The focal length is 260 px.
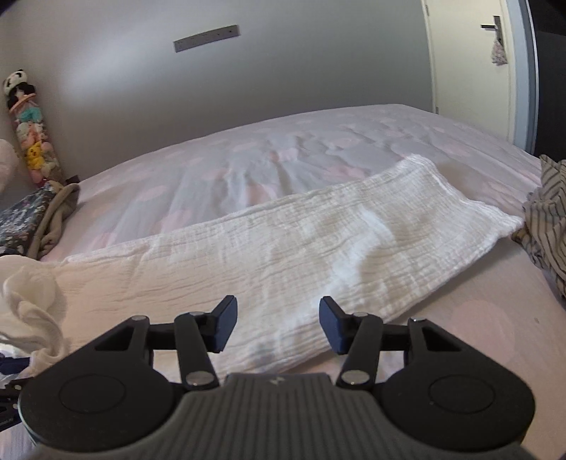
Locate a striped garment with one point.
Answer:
[548, 226]

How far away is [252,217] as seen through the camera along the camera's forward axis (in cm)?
35.2

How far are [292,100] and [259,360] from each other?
179.7 centimetres

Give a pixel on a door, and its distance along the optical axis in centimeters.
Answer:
[469,64], 117.1 centimeters

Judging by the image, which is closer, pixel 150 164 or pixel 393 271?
pixel 393 271

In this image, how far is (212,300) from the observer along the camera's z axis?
0.855ft

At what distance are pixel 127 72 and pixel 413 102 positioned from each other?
2.178m

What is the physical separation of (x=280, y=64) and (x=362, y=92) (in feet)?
2.072

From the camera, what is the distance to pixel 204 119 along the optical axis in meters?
1.635

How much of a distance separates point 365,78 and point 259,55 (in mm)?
788

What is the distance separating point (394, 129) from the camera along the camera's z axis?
64.8cm

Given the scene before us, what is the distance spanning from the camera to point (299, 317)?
0.223 metres

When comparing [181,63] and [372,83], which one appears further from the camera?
[372,83]

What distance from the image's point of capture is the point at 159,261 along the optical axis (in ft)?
1.086

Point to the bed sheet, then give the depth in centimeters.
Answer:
(283, 155), 57.0 centimeters

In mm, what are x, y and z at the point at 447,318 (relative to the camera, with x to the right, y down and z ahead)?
(148, 70, 191)

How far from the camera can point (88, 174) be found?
1676 millimetres

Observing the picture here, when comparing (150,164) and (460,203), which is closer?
(460,203)

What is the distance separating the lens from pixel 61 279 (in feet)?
1.109

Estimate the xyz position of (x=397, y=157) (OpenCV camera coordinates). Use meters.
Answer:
(0.236, -0.161, 0.472)
